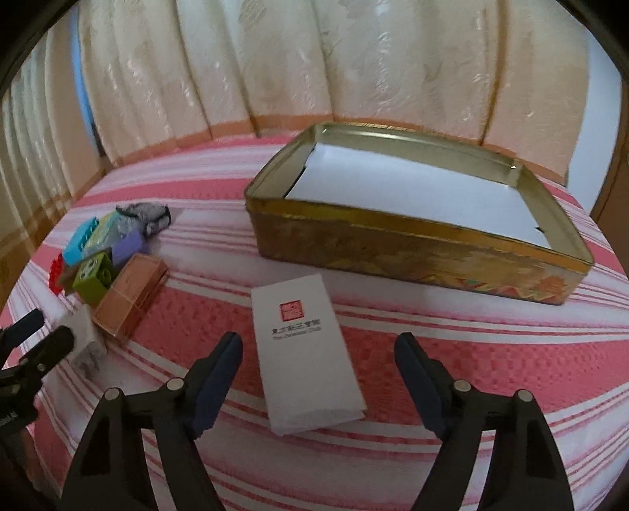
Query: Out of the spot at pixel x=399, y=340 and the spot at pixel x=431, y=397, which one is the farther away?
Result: Between the spot at pixel x=399, y=340 and the spot at pixel x=431, y=397, the greater distance from the camera belongs to the spot at pixel x=399, y=340.
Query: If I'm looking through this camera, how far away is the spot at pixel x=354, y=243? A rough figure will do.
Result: The camera sees the spot at pixel x=354, y=243 at a depth of 15 cm.
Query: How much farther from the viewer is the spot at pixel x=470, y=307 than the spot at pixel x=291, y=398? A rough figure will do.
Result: How much farther the spot at pixel x=470, y=307 is than the spot at pixel x=291, y=398 from the camera: 5 cm.
